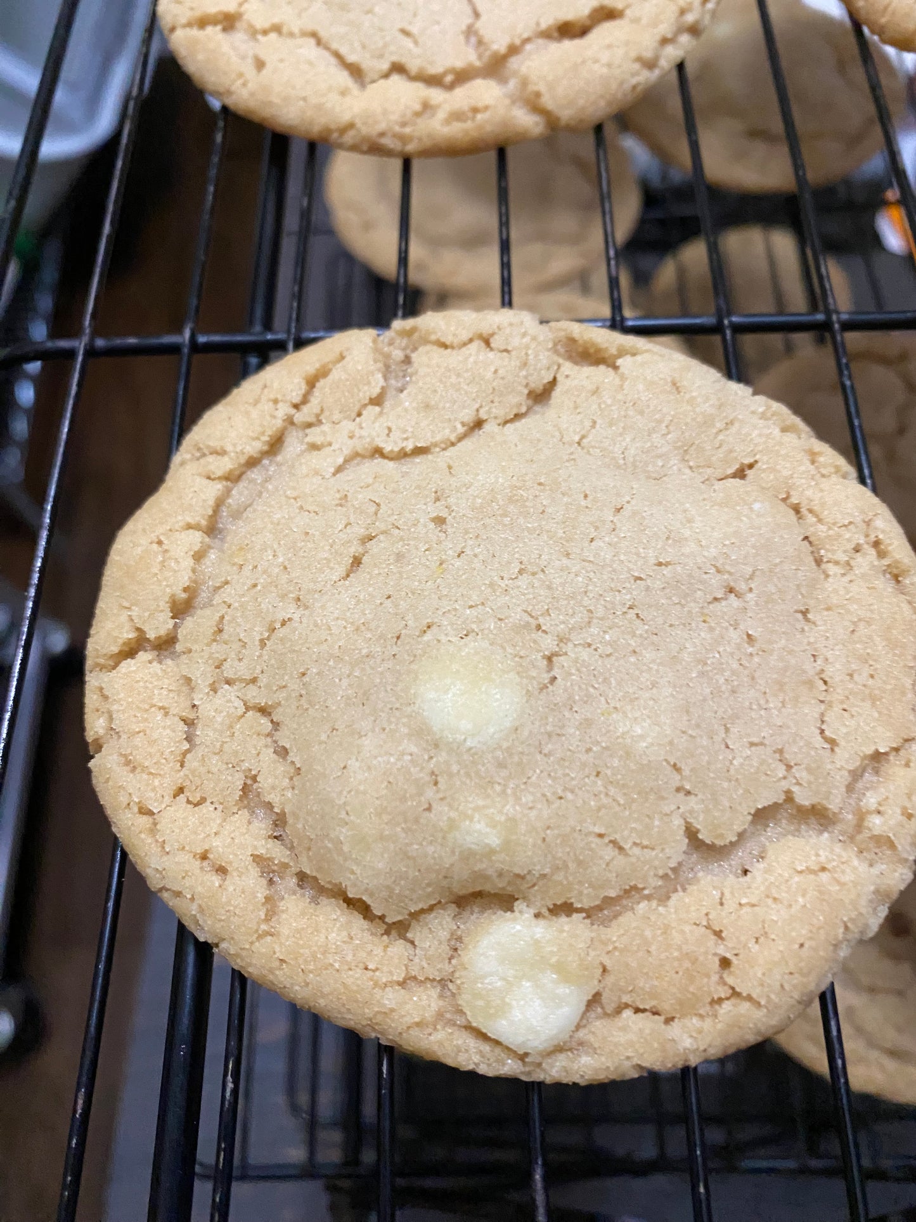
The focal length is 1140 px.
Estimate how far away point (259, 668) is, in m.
0.184
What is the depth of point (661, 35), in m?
0.225
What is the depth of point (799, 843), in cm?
17.0
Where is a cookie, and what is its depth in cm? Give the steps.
Pixel: (474, 220)
Edges: (333, 222), (640, 208)
Size in pixels = √((640 − 333)² + (222 − 208)²) = 307 px
Physical size ≈ 8.3 cm
Depth = focal length × physical size / size in pixels = 1140 × 8.3 / 307 = 30.8 cm
